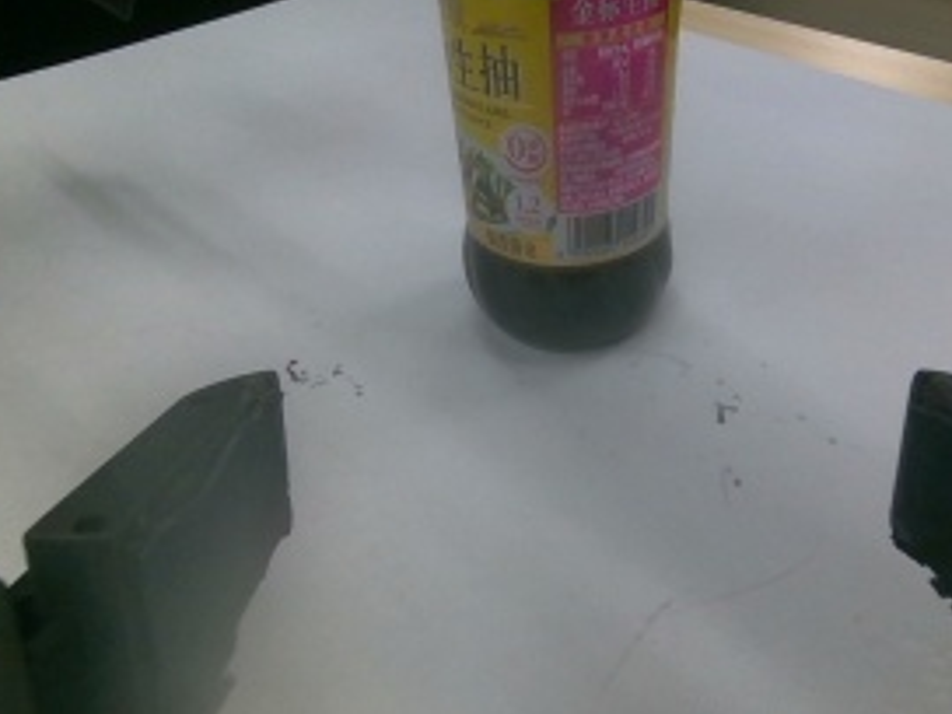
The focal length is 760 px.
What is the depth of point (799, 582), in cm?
16.7
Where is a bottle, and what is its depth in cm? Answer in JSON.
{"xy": [561, 134], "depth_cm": 18.4}
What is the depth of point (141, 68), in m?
0.450
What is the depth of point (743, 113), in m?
0.337
